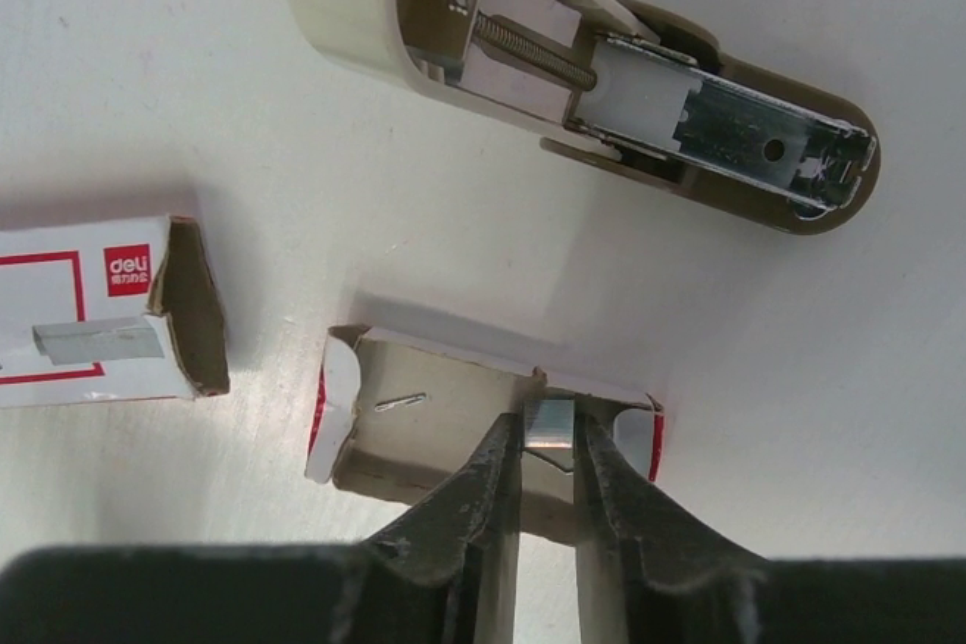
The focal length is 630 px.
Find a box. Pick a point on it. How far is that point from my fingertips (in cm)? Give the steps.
Where the fingertips would meet: at (547, 426), depth ~ 14.9 cm
Box: at (71, 308), depth ~ 12.7 cm
Ahead = object depth - fingertip depth = 12.7 - 14.9 = -2.2 cm
Right of the fingertips ~ -9.6 cm
Down from the fingertips ~ -2.6 cm
Total distance = sqrt(ahead**2 + right**2 + down**2) = sqrt((-2.2)**2 + (-9.6)**2 + (-2.6)**2) = 10.2 cm
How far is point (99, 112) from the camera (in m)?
0.130
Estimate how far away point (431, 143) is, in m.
0.132
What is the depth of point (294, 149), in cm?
13.2
